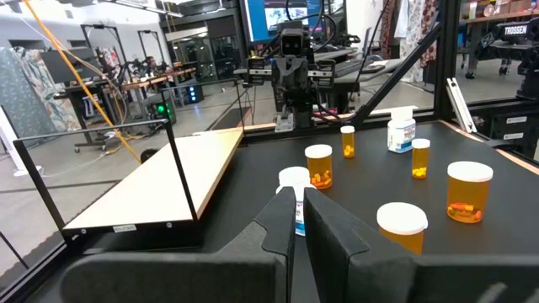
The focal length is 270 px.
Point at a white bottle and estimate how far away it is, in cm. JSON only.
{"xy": [401, 125], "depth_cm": 53.2}
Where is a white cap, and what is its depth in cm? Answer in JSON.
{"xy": [401, 218], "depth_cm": 26.3}
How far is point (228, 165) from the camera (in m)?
0.626
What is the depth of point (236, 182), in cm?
54.1
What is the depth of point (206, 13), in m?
4.648
